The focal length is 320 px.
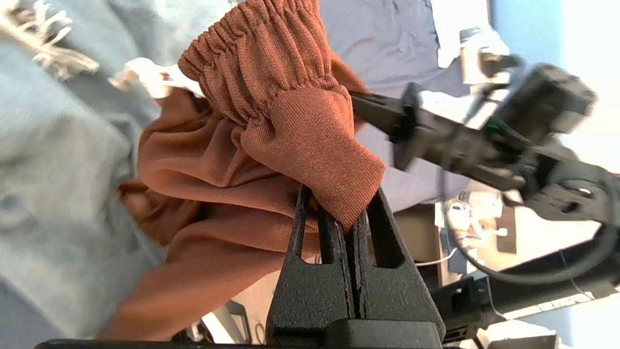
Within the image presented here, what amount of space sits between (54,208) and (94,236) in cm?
5.3

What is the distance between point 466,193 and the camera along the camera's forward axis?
1455 mm

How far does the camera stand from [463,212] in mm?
1340

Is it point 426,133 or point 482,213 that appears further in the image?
point 482,213

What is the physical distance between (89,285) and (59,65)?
25.5cm

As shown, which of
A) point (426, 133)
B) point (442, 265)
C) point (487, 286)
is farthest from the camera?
point (442, 265)

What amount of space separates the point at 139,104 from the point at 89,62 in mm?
70

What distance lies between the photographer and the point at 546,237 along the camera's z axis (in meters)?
1.36

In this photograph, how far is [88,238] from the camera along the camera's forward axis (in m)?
0.37

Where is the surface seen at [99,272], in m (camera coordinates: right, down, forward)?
(-0.253, 0.114, 0.373)

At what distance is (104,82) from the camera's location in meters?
0.39

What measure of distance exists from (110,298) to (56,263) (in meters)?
0.07

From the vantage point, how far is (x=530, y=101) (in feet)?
0.87

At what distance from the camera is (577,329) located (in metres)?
1.25

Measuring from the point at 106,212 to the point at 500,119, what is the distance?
439 mm

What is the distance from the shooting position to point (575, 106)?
249 mm

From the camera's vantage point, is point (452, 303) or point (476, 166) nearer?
point (476, 166)

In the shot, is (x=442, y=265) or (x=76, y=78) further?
(x=442, y=265)

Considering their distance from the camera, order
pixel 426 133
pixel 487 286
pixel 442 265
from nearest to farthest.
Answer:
pixel 426 133, pixel 487 286, pixel 442 265

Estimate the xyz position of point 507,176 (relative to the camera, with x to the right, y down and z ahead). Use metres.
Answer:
(0.195, -0.001, 0.305)

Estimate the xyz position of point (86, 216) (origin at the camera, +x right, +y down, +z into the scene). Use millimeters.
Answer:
(-260, 45, 362)

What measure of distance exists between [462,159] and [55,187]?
1.418 feet

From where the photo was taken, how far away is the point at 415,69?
1060 mm
